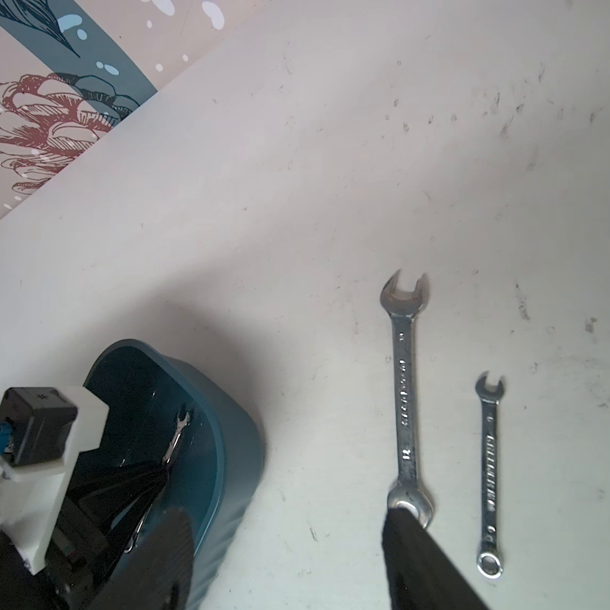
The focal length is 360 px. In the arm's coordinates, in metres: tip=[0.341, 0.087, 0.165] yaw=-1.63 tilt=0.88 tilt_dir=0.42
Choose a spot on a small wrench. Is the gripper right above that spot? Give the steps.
Small wrench: pixel (487, 562)
Spot straight below the gripper: (407, 474)
Gap right in the image: about 0.037 m
Gap up in the image: about -0.040 m
Image right, in the arm's axes = (cos(yaw), sin(yaw)) = (cos(-1.63), sin(-1.63)) = (-0.059, -0.998)
Image up, in the arm's axes = (-sin(yaw), cos(yaw)) = (0.998, -0.059)
Move = gap right * image right + gap up * image up = 0.037 * (-0.059, -0.998) + (-0.040) * (0.998, -0.059) = (-0.042, -0.035) m
Goal = tip + move = (0.341, 0.087) + (-0.042, -0.035) = (0.299, 0.052) m
Distance to move = sqrt((-0.042)^2 + (-0.035)^2) = 0.055 m
Lined up (within 0.02 m)? 0.055 >= 0.02, so no
